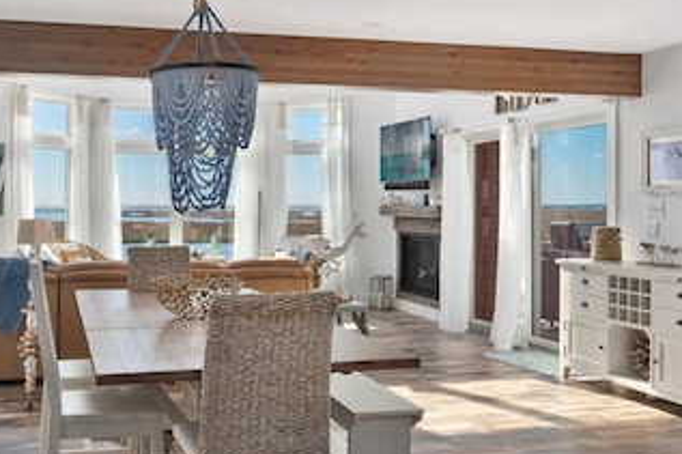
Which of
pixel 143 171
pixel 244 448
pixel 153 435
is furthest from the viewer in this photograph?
pixel 143 171

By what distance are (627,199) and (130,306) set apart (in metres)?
4.14

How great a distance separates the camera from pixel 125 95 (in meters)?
9.09

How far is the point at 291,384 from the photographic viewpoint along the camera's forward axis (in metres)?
2.36

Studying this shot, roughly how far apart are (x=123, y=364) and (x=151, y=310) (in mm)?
1308

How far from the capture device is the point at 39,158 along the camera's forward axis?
8.70m

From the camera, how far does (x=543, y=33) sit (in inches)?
212

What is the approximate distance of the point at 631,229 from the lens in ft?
21.0

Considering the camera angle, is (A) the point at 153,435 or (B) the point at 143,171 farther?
(B) the point at 143,171

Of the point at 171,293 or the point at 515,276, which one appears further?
the point at 515,276

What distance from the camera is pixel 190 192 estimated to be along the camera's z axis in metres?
3.77

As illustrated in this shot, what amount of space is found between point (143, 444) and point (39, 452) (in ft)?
2.17

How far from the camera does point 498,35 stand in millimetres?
5465

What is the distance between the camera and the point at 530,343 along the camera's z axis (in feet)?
24.2

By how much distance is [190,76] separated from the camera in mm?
3569

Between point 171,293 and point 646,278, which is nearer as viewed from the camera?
point 171,293

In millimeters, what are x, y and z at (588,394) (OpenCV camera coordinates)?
(1638, 1126, 5661)

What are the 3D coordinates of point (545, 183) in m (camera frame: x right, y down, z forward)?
(1.79, -0.39, 7.43)

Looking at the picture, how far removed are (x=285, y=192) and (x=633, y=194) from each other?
15.1ft

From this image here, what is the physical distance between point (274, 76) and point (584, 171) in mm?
3041

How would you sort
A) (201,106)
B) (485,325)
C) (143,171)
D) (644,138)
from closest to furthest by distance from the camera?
1. (201,106)
2. (644,138)
3. (485,325)
4. (143,171)

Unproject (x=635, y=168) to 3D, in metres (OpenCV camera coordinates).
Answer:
(2.19, -0.44, 6.36)

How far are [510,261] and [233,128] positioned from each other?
4.14 metres
